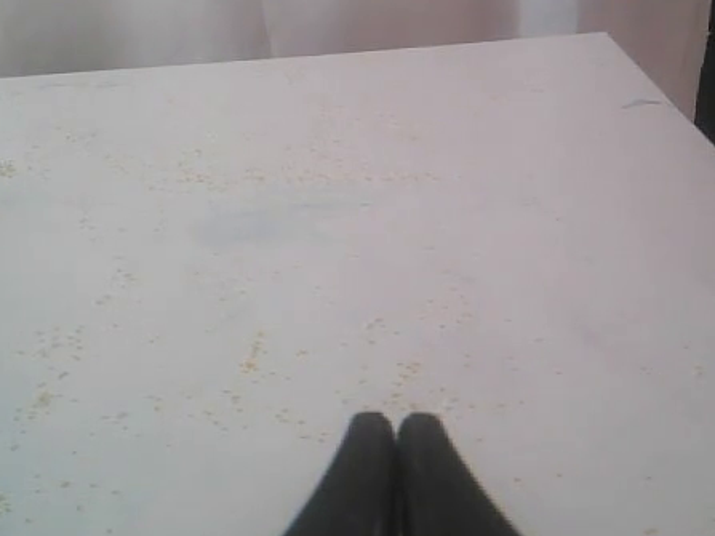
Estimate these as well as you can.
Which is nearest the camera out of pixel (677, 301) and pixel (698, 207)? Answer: pixel (677, 301)
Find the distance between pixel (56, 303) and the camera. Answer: 16.6 in
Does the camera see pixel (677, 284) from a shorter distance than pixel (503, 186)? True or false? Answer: true
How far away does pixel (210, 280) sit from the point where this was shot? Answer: 16.9 in
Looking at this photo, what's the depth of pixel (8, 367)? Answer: 15.1 in
